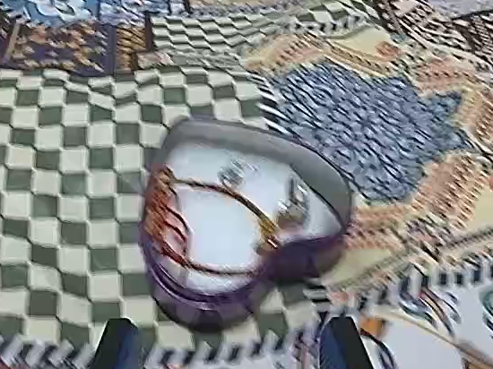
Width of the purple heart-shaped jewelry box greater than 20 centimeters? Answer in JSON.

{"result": false}

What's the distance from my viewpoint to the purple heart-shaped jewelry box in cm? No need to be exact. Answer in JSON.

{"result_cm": 25}

